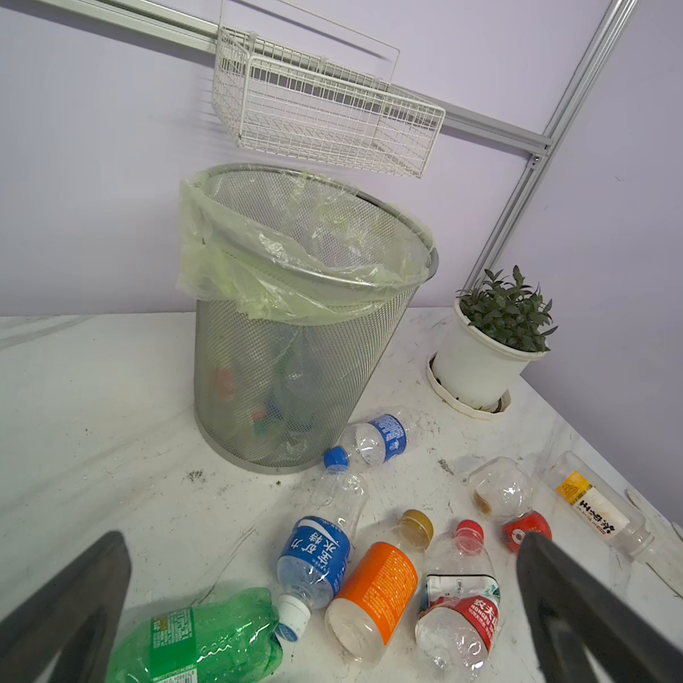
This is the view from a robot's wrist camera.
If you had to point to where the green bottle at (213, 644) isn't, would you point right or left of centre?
right

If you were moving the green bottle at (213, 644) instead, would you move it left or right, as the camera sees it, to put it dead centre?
right

